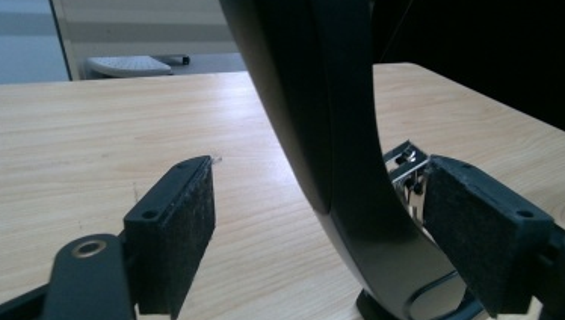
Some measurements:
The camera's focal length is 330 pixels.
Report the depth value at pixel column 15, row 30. Approx. 108.6 centimetres
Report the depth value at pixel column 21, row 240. Approx. 23.7 centimetres
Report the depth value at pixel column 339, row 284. Approx. 24.1 centimetres
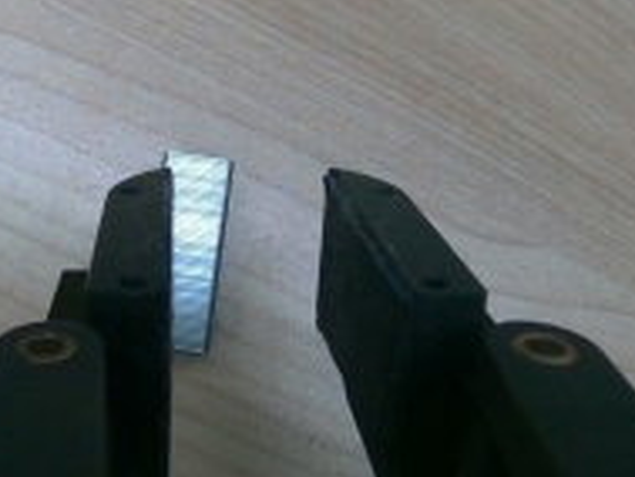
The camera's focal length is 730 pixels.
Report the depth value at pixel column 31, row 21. Approx. 13.3 centimetres
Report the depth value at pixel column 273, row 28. Approx. 14.4 centimetres
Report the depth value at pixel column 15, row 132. Approx. 13.0 centimetres
